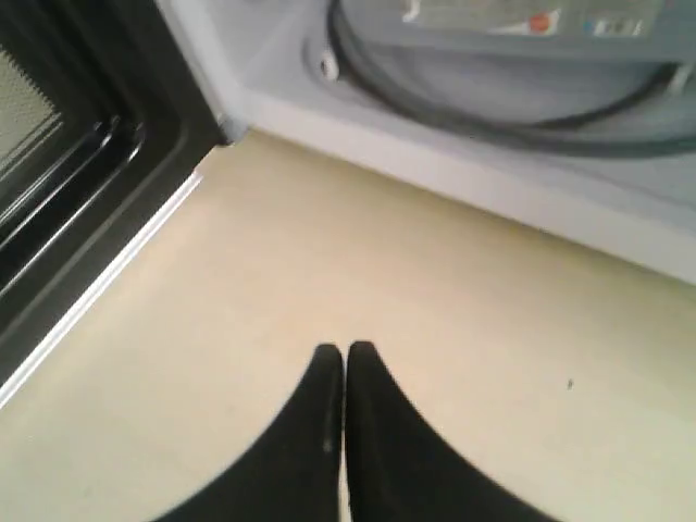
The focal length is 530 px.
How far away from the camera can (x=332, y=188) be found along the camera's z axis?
30.1cm

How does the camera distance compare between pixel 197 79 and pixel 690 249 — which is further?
pixel 197 79

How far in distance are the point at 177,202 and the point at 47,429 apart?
12.9cm

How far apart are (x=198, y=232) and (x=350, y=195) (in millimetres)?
86

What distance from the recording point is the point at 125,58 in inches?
9.05

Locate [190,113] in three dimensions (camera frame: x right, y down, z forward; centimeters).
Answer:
(-7.8, -6.3, 27.2)

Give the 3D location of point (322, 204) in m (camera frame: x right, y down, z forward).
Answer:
(-0.013, -0.018, 0.295)

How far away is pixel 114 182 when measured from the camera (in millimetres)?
266

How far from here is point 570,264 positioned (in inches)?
10.21

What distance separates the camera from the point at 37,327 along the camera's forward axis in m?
0.264

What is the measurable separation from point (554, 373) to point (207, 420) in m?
0.153

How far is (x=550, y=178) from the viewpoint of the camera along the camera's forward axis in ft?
0.754

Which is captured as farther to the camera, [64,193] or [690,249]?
[64,193]

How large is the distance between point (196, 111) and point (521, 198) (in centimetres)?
16.4

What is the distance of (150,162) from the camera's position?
0.278m

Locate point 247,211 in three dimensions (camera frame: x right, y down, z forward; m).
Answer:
(-0.055, -0.015, 0.298)

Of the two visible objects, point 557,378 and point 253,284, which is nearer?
point 557,378

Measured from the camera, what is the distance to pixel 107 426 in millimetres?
243

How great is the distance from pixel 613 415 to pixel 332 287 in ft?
0.439

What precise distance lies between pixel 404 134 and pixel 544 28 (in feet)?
0.247

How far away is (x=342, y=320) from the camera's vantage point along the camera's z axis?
0.843ft

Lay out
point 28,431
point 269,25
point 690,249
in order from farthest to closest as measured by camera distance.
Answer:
point 269,25, point 28,431, point 690,249

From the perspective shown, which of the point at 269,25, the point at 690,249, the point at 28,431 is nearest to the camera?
the point at 690,249
